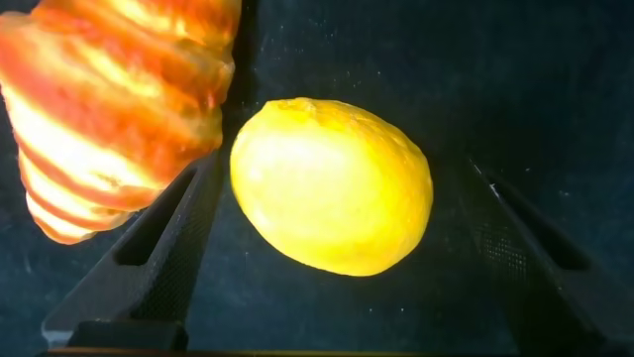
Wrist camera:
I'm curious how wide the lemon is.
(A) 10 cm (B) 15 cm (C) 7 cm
(C)

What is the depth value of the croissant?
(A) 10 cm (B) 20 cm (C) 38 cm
(A)

